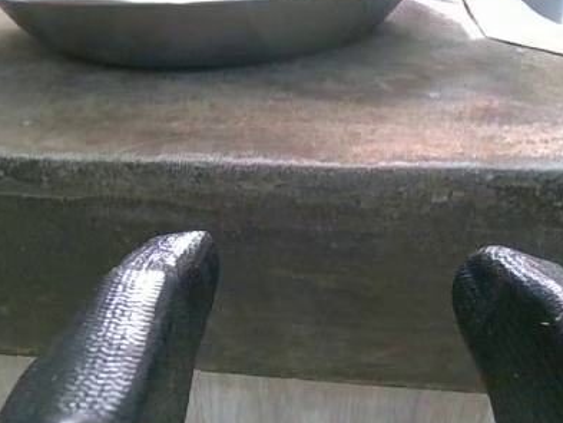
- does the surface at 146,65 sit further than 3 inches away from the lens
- yep
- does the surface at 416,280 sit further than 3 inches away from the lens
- yep
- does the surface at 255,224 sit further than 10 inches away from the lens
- nope
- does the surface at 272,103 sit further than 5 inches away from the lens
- yep
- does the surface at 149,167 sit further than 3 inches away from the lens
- yep
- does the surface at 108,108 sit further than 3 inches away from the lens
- yep
